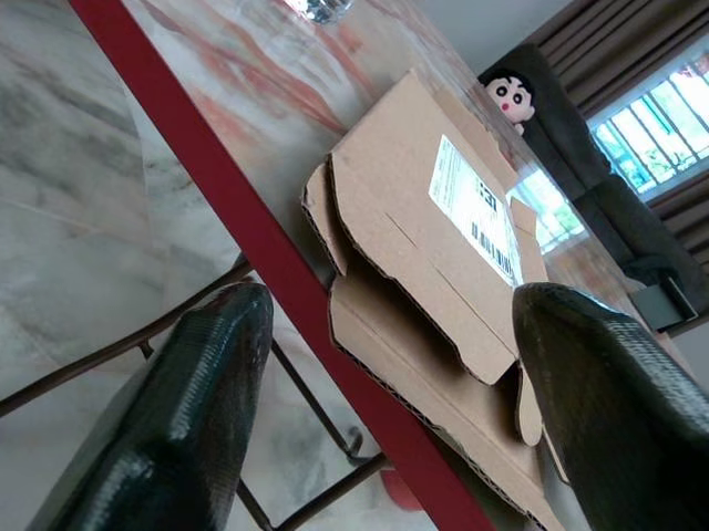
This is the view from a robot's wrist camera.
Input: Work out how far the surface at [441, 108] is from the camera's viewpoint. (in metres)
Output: roughly 0.339 metres
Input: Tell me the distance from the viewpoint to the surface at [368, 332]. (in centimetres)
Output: roughly 13.3 centimetres
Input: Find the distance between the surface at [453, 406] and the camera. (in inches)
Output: roughly 5.8 inches
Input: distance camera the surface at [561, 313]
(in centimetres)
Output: roughly 8.1 centimetres
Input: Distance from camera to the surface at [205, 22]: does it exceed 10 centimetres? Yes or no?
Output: yes
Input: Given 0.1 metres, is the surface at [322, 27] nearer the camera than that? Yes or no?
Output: no
